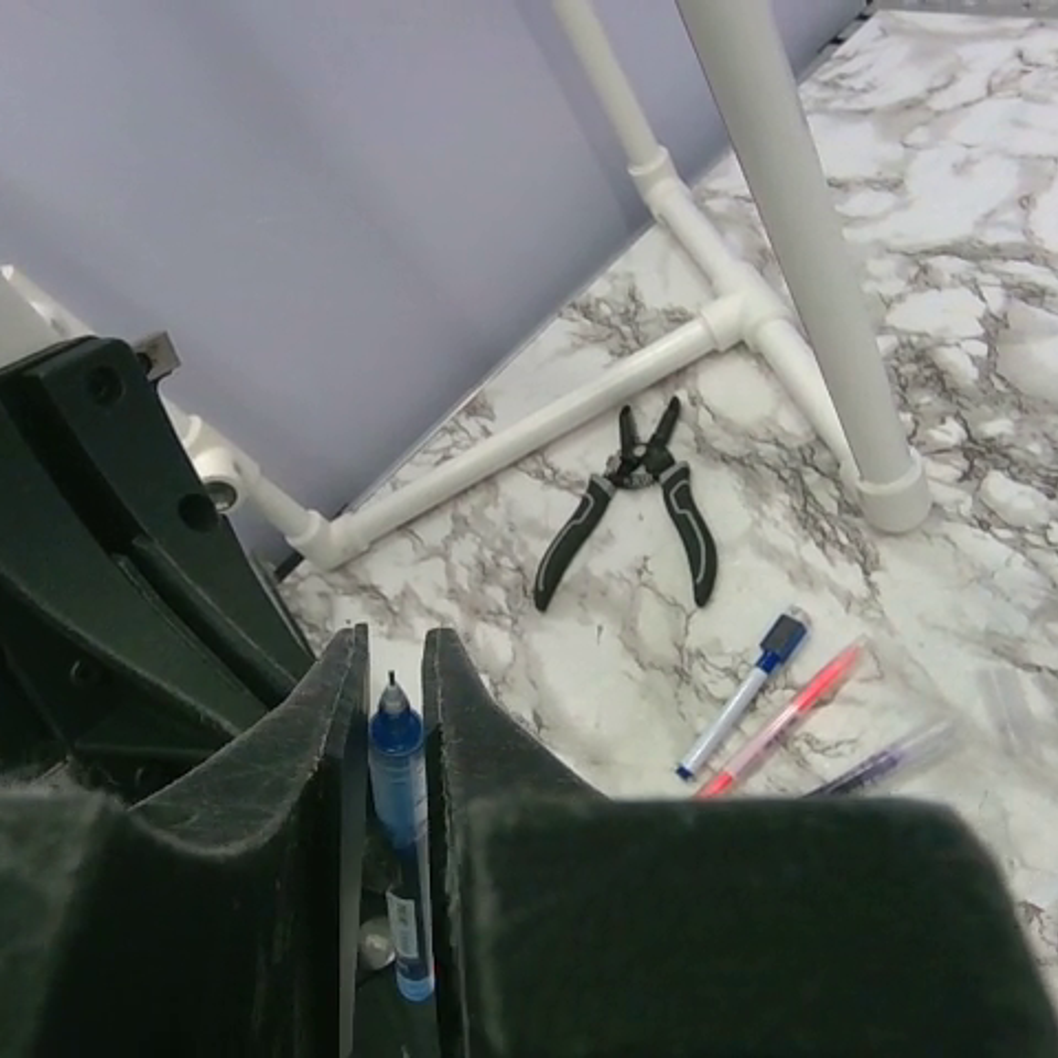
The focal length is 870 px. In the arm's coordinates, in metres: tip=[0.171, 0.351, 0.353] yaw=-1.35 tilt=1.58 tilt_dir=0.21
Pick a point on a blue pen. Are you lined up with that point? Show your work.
Blue pen: at (787, 633)
Spot straight below the gripper: (840, 1018)
Offset right in the picture ≈ 0.030 m, ignoring height (the point only appears left of the landing spot because of the viewpoint)
Offset up in the picture ≈ 0.178 m
Picture right, in the arm's axes = (cos(yaw), sin(yaw)) = (cos(-1.35), sin(-1.35)) = (0.219, -0.976)
Picture up, in the arm's axes = (-sin(yaw), cos(yaw)) = (0.976, 0.219)
Move = offset right × picture right + offset up × picture up = 0.030 × (0.219, -0.976) + 0.178 × (0.976, 0.219) = (0.180, 0.010) m
Target = tip + move = (0.171, 0.351) + (0.180, 0.010) = (0.351, 0.361) m
Length of the move = √(0.180² + 0.010²) = 0.180 m
Lined up (within 0.02 m)? 0.180 ≥ 0.02, so no
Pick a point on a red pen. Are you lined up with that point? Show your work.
Red pen: at (832, 677)
Spot straight below the gripper: (840, 1018)
Offset right in the picture ≈ 0.043 m
Offset up in the picture ≈ 0.149 m
Picture right, in the arm's axes = (cos(yaw), sin(yaw)) = (cos(-1.35), sin(-1.35)) = (0.219, -0.976)
Picture up, in the arm's axes = (-sin(yaw), cos(yaw)) = (0.976, 0.219)
Move = offset right × picture right + offset up × picture up = 0.043 × (0.219, -0.976) + 0.149 × (0.976, 0.219) = (0.155, -0.009) m
Target = tip + move = (0.171, 0.351) + (0.155, -0.009) = (0.326, 0.342) m
Length of the move = √(0.155² + (-0.009)²) = 0.155 m
Lined up (within 0.02 m)? 0.155 ≥ 0.02, so no
